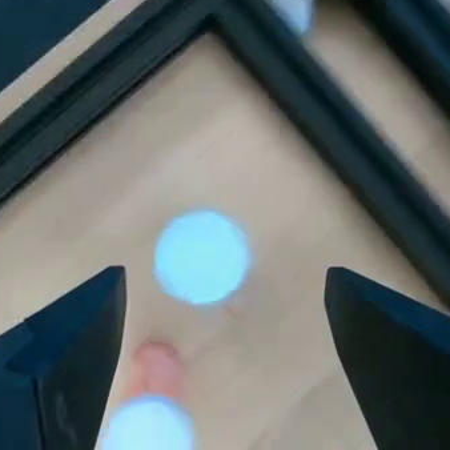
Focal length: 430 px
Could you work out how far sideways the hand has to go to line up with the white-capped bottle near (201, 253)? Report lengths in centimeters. Looks like 0.9 centimeters to the left.
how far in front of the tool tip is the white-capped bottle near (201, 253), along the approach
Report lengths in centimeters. Roughly 1.5 centimeters ahead of the tips.
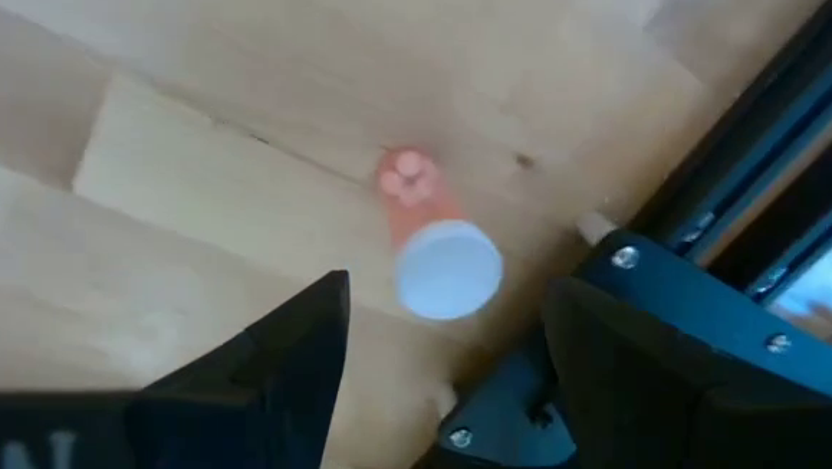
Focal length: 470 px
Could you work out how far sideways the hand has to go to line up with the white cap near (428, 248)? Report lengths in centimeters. Looks like 0.5 centimeters to the left.
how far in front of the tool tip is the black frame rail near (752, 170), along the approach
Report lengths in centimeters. Roughly 7.1 centimeters ahead of the tips.
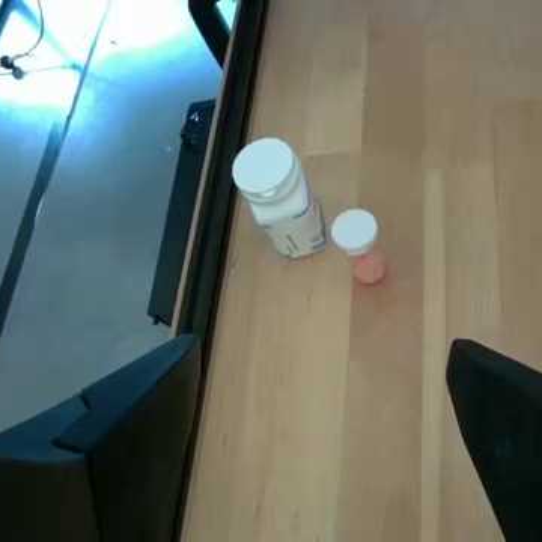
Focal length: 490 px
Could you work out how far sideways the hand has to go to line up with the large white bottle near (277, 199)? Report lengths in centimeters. Looks like 1.3 centimeters to the left.
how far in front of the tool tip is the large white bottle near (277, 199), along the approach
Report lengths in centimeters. Roughly 19.4 centimeters ahead of the tips.
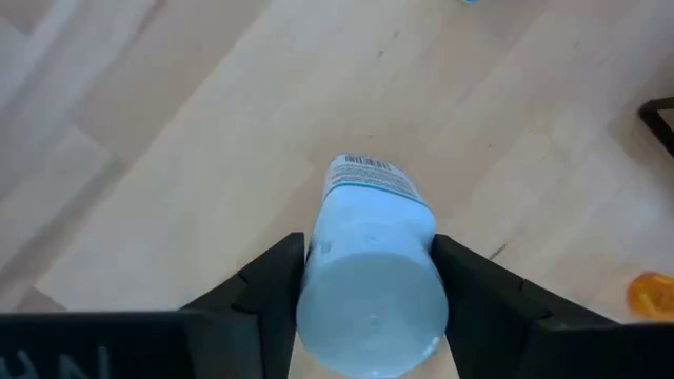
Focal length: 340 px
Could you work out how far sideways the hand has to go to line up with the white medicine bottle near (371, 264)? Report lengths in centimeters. Looks like 0.2 centimeters to the left.
